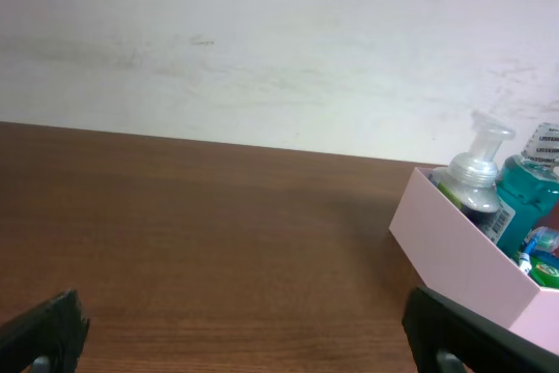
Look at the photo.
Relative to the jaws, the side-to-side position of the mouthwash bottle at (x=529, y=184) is 267 mm to the right.
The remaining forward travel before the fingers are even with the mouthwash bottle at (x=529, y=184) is 214 mm.
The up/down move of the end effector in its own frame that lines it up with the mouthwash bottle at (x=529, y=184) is 65 mm down.
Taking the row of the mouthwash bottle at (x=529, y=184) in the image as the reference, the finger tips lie below it.
